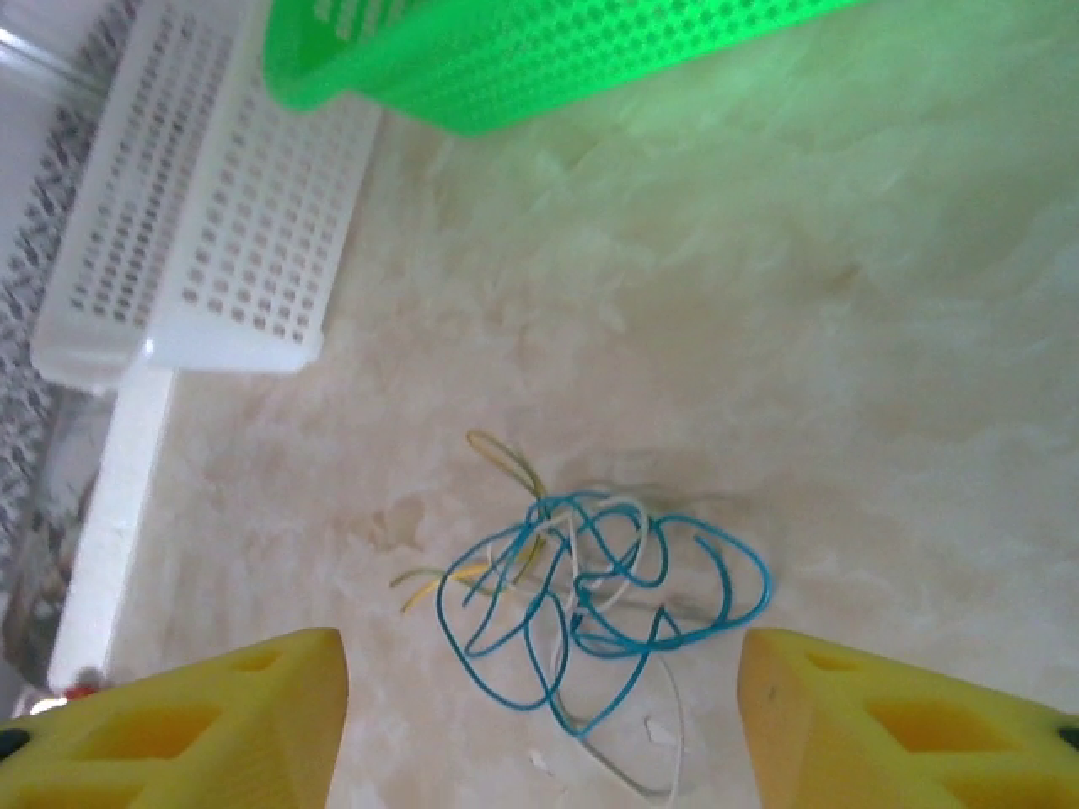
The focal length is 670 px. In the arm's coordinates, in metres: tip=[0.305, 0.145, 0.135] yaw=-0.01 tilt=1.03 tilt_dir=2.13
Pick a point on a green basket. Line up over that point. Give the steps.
Green basket: at (469, 66)
Spot straight below the gripper: (841, 659)
Error right in the picture ~ -0.088 m
Error up in the picture ~ 0.224 m
Picture right, in the arm's axes = (cos(yaw), sin(yaw)) = (cos(-0.01), sin(-0.01)) = (1.000, -0.010)
Picture up, in the arm's axes = (-sin(yaw), cos(yaw)) = (0.010, 1.000)
Move = error right * picture right + error up * picture up = -0.088 * (1.000, -0.010) + 0.224 * (0.010, 1.000) = (-0.086, 0.225) m
Target = tip + move = (0.305, 0.145) + (-0.086, 0.225) = (0.219, 0.370) m
Length of the move = sqrt((-0.086)**2 + 0.225**2) = 0.241 m
Already lined up (within 0.02 m)? 0.241 >= 0.02, so no
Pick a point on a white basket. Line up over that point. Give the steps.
White basket: at (204, 240)
Spot straight below the gripper: (841, 659)
Error right in the picture ~ -0.239 m
Error up in the picture ~ 0.194 m
Picture right, in the arm's axes = (cos(yaw), sin(yaw)) = (cos(-0.01), sin(-0.01)) = (1.000, -0.010)
Picture up, in the arm's axes = (-sin(yaw), cos(yaw)) = (0.010, 1.000)
Move = error right * picture right + error up * picture up = -0.239 * (1.000, -0.010) + 0.194 * (0.010, 1.000) = (-0.237, 0.196) m
Target = tip + move = (0.305, 0.145) + (-0.237, 0.196) = (0.068, 0.341) m
Length of the move = sqrt((-0.237)**2 + 0.196**2) = 0.308 m
Already lined up (within 0.02 m)? 0.308 >= 0.02, so no
